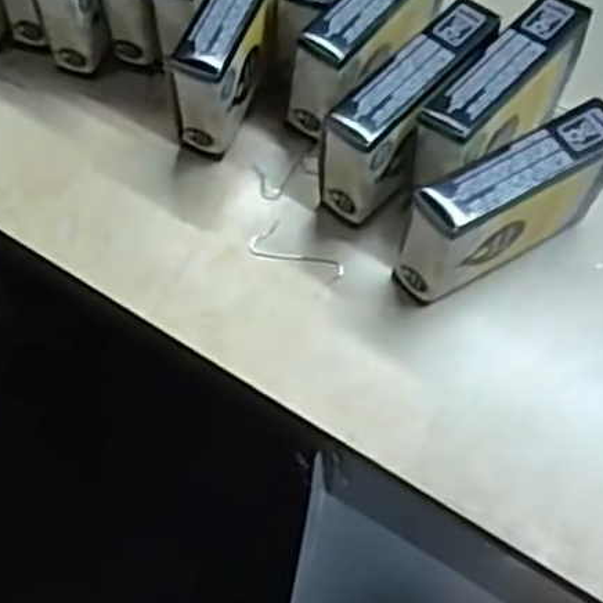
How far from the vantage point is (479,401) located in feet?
1.068

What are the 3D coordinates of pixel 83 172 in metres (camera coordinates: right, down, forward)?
(-0.088, -0.052, 0.350)

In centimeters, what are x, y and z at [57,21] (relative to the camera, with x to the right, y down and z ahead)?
(-9.5, -11.0, 33.8)

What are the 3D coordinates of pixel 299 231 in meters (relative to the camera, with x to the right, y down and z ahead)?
(-0.001, -0.027, 0.349)

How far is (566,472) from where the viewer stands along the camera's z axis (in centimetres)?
31.9

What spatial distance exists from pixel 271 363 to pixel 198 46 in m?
0.116

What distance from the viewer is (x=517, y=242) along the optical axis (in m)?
0.328

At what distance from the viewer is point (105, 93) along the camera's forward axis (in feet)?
1.203

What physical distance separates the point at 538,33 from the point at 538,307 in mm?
98

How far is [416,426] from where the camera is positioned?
12.59 inches

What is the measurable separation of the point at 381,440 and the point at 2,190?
6.94 inches

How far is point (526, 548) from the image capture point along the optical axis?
30.6cm

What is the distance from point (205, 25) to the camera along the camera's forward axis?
1.025ft

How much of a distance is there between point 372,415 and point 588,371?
7.9cm

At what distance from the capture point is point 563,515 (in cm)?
31.2

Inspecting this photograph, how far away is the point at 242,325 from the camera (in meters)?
0.330

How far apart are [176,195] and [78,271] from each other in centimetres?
4.9

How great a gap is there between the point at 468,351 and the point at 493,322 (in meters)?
0.015
